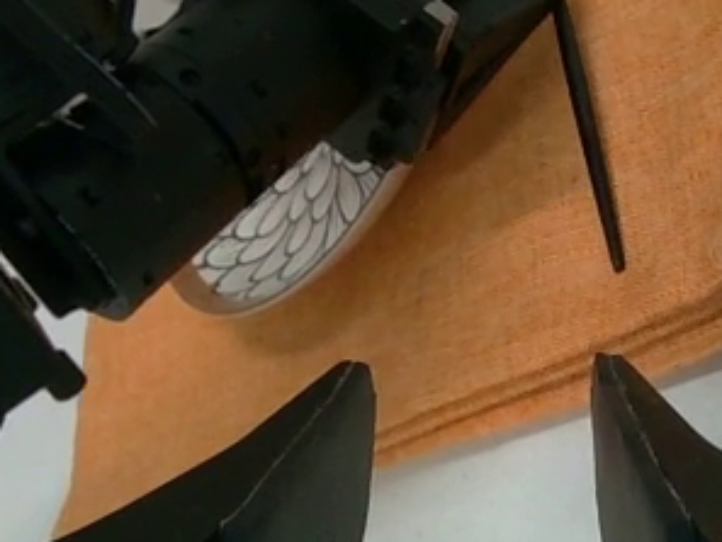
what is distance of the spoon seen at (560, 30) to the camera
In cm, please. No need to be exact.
36 cm
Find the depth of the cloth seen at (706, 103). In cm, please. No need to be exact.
30 cm
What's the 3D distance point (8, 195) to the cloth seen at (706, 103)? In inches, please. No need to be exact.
8 in
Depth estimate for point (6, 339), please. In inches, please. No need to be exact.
10 in
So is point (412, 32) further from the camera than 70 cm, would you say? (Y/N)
N
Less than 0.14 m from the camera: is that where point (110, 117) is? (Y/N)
N
